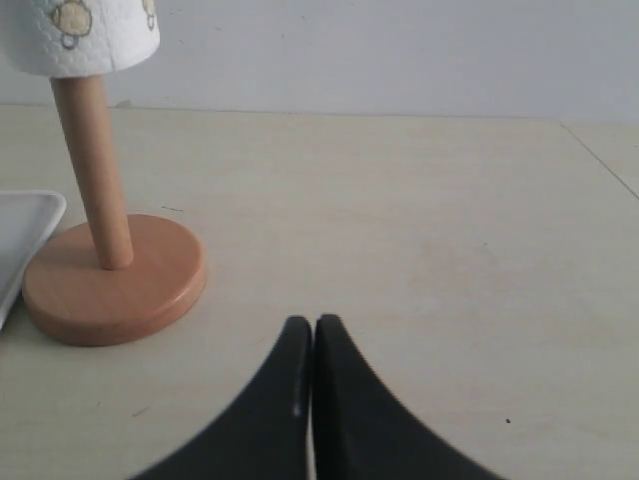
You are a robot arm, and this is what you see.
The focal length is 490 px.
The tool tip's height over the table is 16.8 cm.
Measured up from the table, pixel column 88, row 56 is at 18.6 cm.
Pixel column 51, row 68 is 18.0 cm above the table.
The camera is 26.2 cm above the table.
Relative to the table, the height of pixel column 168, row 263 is 1.9 cm.
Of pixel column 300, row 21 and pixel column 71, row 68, pixel column 300, row 21 is lower.
